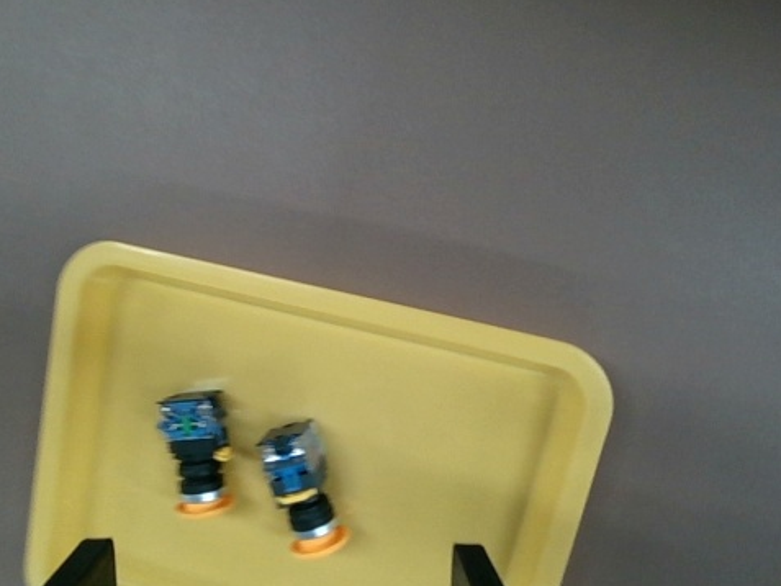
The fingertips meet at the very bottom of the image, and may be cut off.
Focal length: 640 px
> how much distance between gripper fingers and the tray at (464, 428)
Roughly 24.2 cm
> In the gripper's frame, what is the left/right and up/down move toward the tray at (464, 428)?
Right: 9.4 cm, down: 2.4 cm
